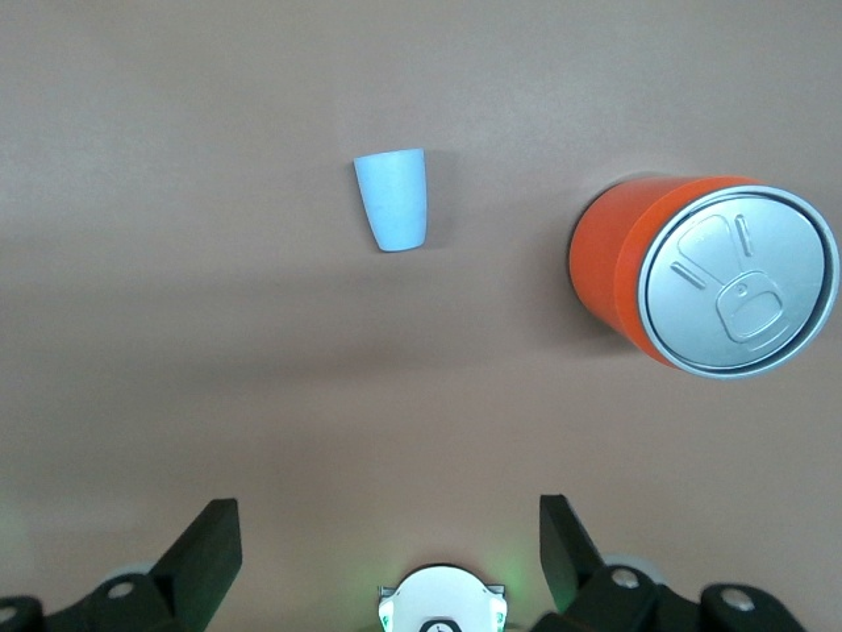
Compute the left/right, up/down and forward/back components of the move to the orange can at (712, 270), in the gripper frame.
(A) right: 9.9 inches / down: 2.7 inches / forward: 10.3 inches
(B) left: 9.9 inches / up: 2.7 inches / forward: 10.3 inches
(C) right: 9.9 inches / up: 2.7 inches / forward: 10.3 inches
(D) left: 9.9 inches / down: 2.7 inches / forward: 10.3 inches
C
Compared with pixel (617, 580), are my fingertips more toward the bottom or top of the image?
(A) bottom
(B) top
B
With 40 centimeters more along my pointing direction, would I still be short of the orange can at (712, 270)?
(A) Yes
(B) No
B
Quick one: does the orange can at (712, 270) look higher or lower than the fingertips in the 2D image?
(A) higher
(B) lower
A
